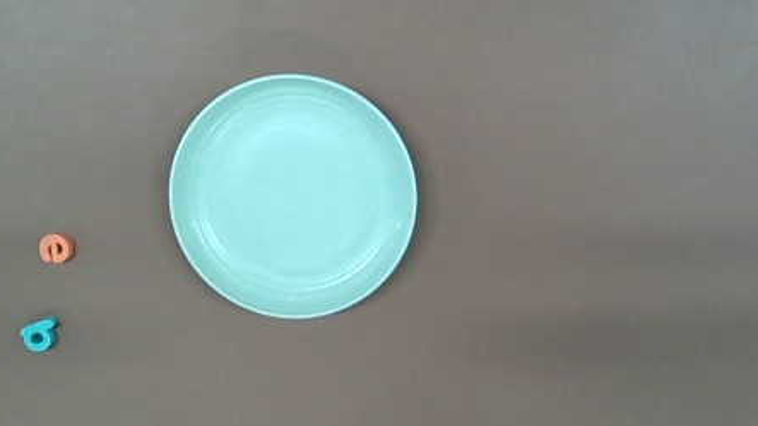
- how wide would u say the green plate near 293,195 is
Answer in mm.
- To fit around the green plate near 293,195, the fingers should spread 200 mm.
